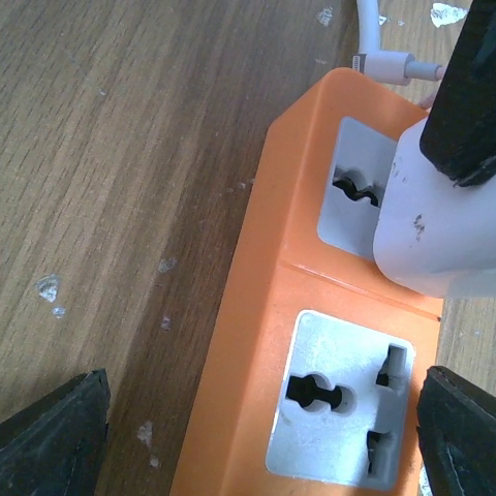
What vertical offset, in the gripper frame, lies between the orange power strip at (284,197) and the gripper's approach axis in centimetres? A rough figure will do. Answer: up 4 cm
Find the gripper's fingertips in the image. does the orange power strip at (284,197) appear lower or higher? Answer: higher
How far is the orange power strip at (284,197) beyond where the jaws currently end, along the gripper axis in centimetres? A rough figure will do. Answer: 2 cm
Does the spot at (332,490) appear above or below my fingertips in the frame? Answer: below
